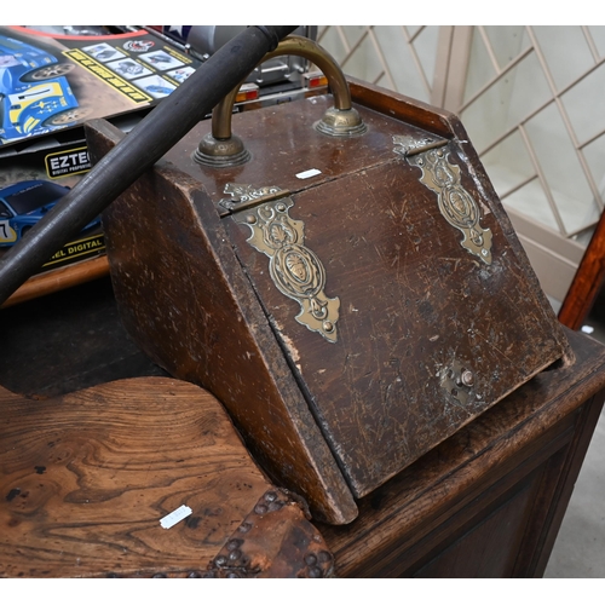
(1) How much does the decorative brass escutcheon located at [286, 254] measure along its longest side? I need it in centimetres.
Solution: 18.0
